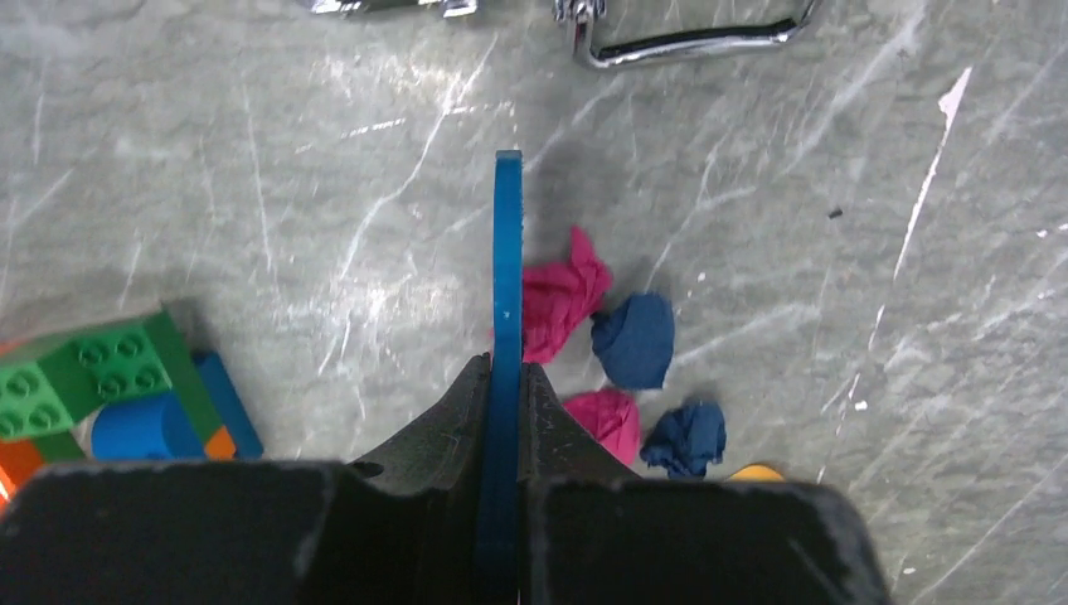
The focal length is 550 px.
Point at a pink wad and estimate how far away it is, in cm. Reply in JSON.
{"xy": [602, 410], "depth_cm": 29.0}
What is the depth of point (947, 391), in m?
0.304
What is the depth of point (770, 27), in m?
0.229
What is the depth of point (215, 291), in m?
0.265
